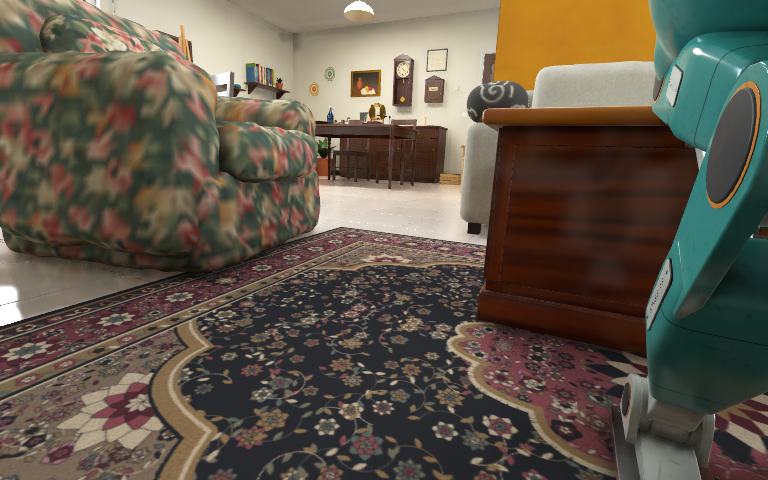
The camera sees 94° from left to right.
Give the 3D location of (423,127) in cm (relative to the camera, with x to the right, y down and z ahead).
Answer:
(62.2, -177.1, 568.7)

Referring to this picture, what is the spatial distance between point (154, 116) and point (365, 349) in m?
0.797

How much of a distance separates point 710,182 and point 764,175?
6.4cm

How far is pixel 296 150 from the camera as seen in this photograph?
4.563 ft

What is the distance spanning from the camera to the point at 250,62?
6063mm

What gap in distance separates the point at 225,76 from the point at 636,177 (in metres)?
2.860

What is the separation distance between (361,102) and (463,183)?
5.283 metres

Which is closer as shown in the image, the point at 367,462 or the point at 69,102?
the point at 367,462

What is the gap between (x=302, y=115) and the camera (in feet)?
5.340

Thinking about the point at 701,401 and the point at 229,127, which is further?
the point at 229,127

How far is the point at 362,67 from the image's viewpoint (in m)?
6.436

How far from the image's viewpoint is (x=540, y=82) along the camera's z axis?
1.972 m

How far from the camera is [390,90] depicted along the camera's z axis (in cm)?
630.0

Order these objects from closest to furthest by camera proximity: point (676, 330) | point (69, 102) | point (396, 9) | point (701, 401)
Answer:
point (676, 330) → point (701, 401) → point (69, 102) → point (396, 9)

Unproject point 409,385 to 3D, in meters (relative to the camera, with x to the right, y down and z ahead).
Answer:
(0.042, 0.242, 0.600)

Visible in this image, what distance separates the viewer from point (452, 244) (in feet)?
5.324

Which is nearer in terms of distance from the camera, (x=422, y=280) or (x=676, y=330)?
(x=676, y=330)

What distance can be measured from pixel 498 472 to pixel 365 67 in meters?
6.863

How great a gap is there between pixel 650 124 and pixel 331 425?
0.729 meters

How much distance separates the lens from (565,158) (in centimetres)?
72.6

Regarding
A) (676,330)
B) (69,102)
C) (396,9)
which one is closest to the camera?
(676,330)

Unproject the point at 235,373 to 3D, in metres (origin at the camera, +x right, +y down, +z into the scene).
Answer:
(-0.252, 0.227, 0.614)

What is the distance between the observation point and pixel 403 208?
276.9 centimetres
